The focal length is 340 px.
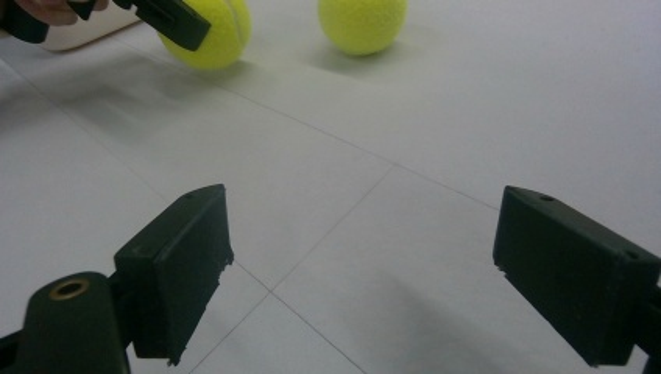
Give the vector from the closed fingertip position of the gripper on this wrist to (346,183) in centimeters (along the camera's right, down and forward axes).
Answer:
(0.0, -0.8, 6.7)

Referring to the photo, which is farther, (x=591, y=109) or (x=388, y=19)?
(x=388, y=19)

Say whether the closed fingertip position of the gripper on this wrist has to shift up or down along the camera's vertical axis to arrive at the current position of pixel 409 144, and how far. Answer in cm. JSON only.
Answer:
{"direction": "up", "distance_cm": 3.1}

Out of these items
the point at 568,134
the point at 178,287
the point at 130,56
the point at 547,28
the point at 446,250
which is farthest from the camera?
the point at 130,56

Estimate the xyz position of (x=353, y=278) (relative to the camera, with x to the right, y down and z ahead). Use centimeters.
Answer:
(1.0, 3.8, 14.1)

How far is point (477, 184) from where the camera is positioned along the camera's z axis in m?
0.169

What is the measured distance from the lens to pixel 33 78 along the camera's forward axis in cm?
31.1

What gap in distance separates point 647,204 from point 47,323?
0.210 metres

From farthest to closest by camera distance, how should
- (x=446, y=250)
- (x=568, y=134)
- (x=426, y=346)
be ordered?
(x=568, y=134)
(x=446, y=250)
(x=426, y=346)

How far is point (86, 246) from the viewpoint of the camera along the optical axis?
168 mm

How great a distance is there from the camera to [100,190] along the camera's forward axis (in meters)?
0.196

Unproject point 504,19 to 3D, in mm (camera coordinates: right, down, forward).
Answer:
(152, -146, 294)

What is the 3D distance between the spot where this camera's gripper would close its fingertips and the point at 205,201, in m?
0.049

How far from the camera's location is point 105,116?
25.3cm

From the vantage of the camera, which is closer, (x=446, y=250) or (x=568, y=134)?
(x=446, y=250)

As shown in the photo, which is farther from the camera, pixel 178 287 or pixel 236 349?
pixel 236 349

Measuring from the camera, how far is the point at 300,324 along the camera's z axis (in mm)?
130

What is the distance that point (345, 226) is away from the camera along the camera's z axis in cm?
16.0

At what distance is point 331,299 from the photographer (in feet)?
0.446

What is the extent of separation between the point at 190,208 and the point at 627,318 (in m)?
0.093

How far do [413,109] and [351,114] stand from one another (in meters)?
0.040

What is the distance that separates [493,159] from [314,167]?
3.79 inches

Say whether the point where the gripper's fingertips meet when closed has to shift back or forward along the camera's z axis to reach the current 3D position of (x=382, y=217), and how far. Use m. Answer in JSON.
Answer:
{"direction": "forward", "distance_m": 0.049}

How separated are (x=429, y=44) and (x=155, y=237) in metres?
0.270

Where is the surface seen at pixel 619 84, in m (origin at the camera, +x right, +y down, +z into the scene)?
(0.183, -0.064, 0.213)

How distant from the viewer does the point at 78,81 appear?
0.979 ft

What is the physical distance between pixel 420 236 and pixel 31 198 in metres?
0.221
